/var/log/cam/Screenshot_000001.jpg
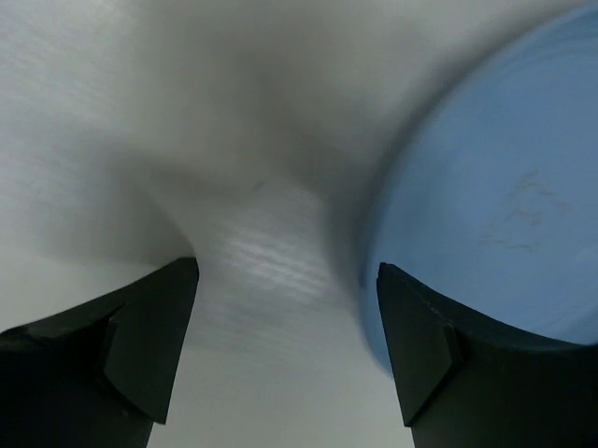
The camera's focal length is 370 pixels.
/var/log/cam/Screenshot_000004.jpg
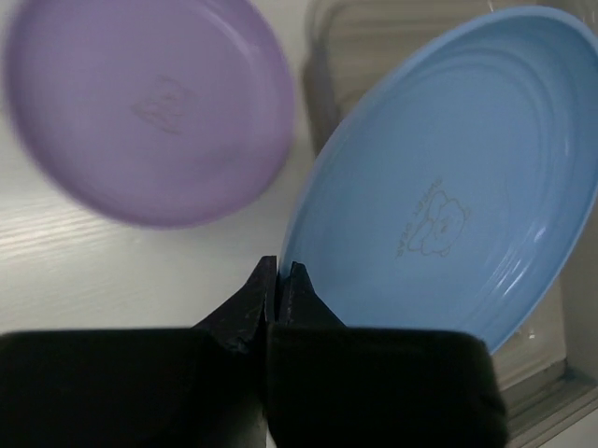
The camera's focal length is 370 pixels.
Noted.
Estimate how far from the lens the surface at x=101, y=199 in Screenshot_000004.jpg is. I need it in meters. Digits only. 0.272
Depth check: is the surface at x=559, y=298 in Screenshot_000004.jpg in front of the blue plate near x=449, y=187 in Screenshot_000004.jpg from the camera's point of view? no
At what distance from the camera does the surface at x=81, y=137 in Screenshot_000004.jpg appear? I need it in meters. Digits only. 0.265
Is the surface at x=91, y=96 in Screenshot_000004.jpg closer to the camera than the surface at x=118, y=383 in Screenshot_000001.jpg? no
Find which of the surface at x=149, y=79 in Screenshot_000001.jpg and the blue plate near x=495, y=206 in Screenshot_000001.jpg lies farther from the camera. blue plate near x=495, y=206 in Screenshot_000001.jpg
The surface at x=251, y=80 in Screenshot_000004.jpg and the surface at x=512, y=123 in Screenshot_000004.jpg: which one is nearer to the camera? surface at x=512, y=123 in Screenshot_000004.jpg
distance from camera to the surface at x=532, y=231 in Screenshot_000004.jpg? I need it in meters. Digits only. 0.207
